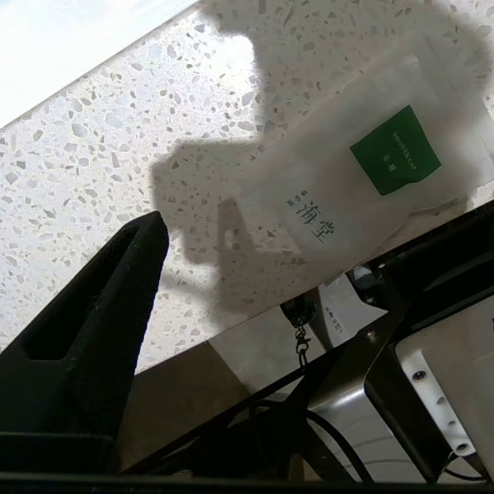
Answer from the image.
[request] How wide do my fingers need to spread to hold the green label? Roughly is fine.
[reply] 29 millimeters.
[request] Range to the cream speckled stone counter? Roughly is fine.
[reply] 199 millimeters.
